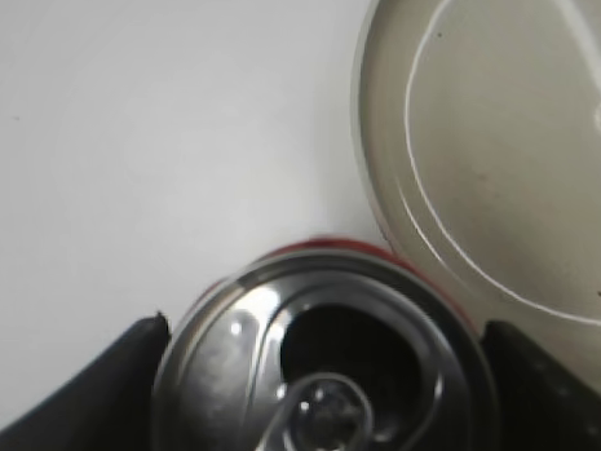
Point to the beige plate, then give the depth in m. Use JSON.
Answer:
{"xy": [516, 142], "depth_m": 0.235}

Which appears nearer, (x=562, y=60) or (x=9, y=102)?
(x=562, y=60)

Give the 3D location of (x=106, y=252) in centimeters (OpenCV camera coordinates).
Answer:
(-8.3, 1.2, 27.6)

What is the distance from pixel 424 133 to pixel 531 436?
159 millimetres

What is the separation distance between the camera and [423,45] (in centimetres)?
23.6

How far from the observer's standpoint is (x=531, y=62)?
0.233 meters

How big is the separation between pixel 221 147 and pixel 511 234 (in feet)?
0.409

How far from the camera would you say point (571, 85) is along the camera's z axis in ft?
0.760

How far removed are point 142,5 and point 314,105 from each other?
8.7cm

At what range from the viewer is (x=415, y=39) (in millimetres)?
235

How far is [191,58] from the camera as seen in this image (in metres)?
0.277

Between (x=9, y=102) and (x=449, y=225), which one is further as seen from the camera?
(x=9, y=102)

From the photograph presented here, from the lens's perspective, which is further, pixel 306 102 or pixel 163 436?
pixel 306 102

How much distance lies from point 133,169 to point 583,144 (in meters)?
0.182

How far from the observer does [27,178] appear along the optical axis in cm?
27.9

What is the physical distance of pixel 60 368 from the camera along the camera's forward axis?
275 millimetres

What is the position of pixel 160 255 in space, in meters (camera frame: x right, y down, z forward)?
(-0.060, 0.013, 0.274)

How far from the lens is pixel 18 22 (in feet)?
0.918
